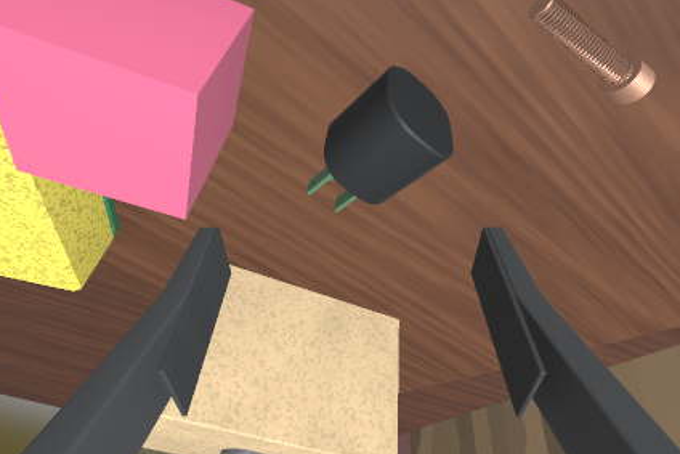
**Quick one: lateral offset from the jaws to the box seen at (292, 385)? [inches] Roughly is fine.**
left 1

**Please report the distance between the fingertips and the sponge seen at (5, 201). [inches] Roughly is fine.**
5

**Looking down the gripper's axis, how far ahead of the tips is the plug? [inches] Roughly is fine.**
1

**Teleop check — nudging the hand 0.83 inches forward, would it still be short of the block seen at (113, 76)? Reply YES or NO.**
NO

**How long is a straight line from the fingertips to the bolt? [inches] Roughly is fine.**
3

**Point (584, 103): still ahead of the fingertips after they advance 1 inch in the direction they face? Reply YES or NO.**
YES

